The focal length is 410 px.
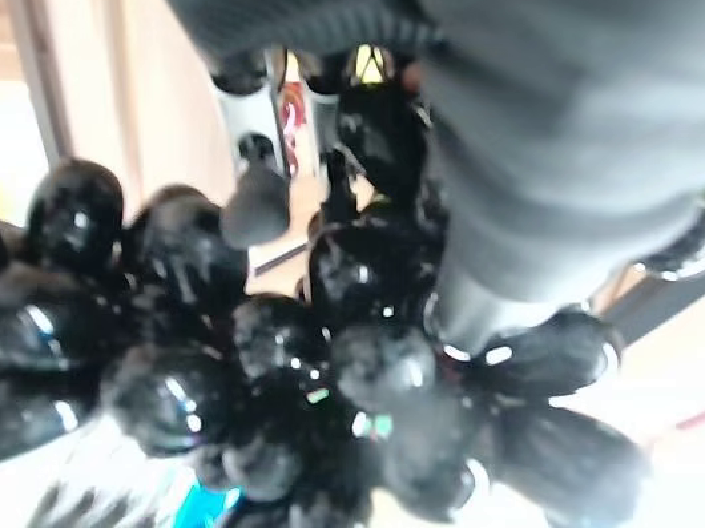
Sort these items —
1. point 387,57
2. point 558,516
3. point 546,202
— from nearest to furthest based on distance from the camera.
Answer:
1. point 546,202
2. point 558,516
3. point 387,57

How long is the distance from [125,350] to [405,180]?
8.4 cm

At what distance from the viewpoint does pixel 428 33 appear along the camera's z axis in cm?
5.7

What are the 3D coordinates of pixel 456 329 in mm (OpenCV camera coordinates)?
(21, 13, 81)

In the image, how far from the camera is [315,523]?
0.091 meters

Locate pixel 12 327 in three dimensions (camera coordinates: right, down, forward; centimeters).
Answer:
(-7.0, 1.3, 9.1)

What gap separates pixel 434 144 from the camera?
2.42 inches

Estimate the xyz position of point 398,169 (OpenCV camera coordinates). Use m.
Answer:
(0.013, -0.026, 0.117)

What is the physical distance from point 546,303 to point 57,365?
10.1 cm

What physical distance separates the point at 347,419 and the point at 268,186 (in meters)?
0.066

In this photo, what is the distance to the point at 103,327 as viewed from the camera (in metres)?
0.102

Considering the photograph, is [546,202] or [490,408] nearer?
[546,202]

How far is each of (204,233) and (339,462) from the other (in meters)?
0.069

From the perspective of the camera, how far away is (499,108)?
4.9 cm

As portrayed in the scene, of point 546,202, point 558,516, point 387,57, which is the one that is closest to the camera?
point 546,202

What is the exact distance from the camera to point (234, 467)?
9.6 cm

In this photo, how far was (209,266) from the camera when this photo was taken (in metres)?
0.115

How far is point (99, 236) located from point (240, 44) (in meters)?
0.066

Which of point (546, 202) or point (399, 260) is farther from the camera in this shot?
point (399, 260)

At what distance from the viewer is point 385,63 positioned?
12.2cm

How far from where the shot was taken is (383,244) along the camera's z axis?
0.355 ft

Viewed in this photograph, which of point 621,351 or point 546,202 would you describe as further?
point 621,351

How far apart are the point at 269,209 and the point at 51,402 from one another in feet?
0.216
